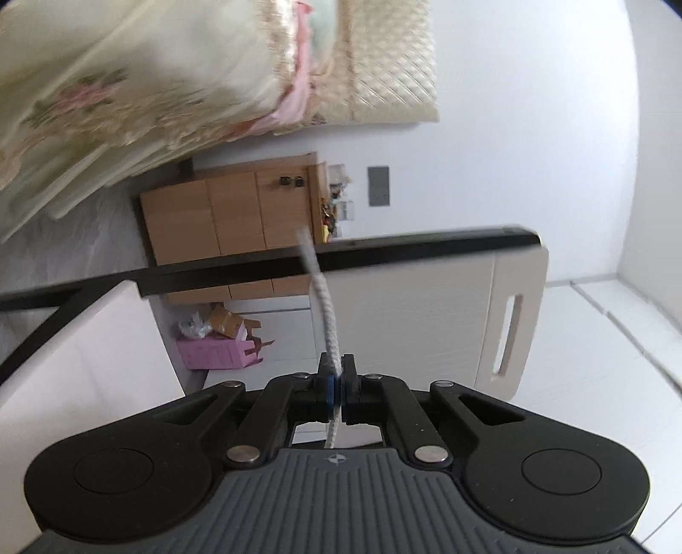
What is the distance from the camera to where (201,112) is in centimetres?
30.9

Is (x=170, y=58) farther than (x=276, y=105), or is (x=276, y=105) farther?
(x=276, y=105)

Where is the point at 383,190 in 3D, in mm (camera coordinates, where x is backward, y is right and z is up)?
(-1326, 207, 409)

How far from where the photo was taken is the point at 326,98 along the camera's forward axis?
99.5 centimetres

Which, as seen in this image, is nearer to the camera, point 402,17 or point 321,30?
point 321,30

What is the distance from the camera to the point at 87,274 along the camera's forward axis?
642 millimetres

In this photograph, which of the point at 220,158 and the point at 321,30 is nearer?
the point at 321,30

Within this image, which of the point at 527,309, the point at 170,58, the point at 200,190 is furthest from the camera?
the point at 200,190

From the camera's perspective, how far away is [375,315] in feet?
1.218

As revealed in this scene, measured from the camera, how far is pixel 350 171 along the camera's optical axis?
1.276 metres

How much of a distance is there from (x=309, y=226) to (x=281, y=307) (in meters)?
0.727

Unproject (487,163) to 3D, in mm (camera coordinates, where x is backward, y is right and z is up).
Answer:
(-1274, 699, 562)

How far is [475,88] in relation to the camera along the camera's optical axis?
110.4 centimetres

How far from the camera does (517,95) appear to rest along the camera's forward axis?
1.110 meters

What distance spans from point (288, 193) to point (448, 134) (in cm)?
81.1

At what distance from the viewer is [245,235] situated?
0.921 metres

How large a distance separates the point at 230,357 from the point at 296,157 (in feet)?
2.611

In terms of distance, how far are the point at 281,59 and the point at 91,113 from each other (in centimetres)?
28.4

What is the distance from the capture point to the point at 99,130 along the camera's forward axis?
0.178m

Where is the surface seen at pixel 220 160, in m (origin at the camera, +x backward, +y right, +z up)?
(-1.206, -0.483, 0.525)

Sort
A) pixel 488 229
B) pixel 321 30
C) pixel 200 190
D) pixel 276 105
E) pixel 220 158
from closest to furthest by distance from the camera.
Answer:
pixel 488 229, pixel 276 105, pixel 321 30, pixel 200 190, pixel 220 158

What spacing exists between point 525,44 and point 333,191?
120.9 cm

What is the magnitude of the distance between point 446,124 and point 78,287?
138.1 centimetres
